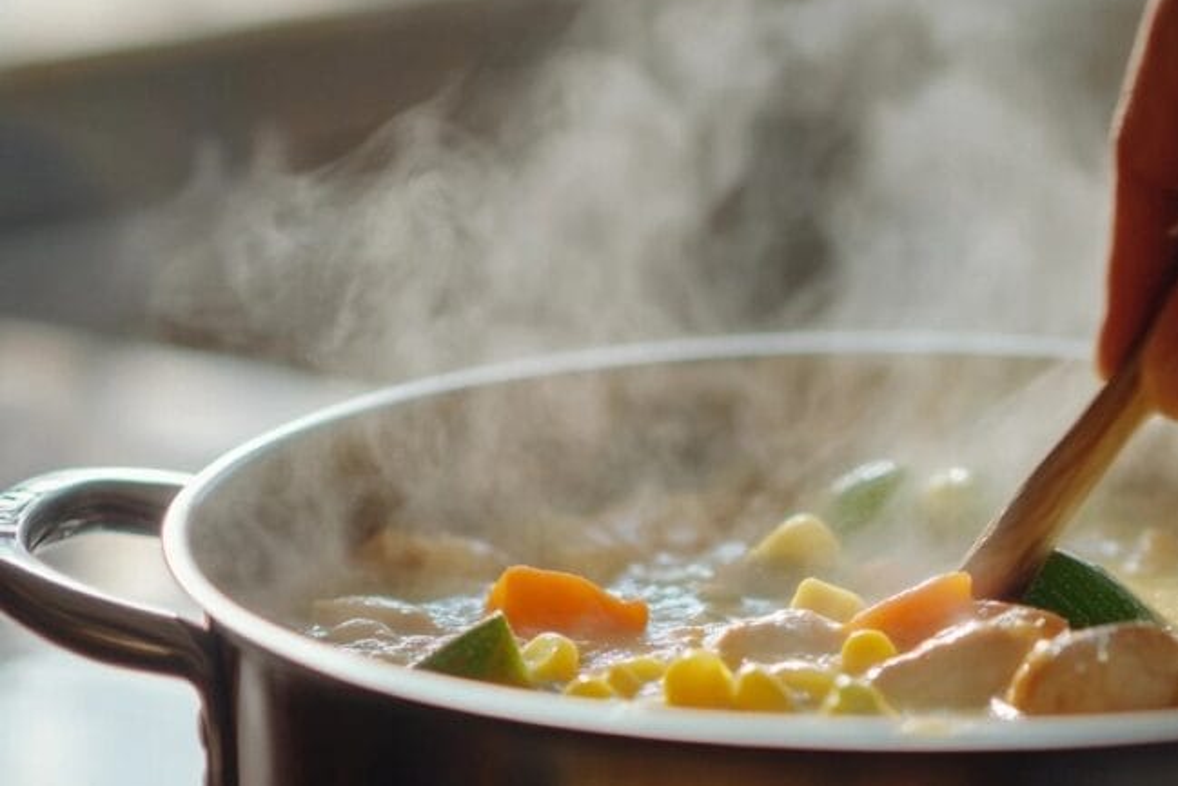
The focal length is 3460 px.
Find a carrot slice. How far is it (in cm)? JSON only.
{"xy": [561, 605], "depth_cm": 73.2}
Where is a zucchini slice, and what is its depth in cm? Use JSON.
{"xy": [1084, 592], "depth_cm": 70.4}
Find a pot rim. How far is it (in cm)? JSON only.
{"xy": [864, 732], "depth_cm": 53.3}
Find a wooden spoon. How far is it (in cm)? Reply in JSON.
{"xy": [1126, 385], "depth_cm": 67.7}
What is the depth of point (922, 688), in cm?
65.5
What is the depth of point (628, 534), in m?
0.820
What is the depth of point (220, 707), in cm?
60.8
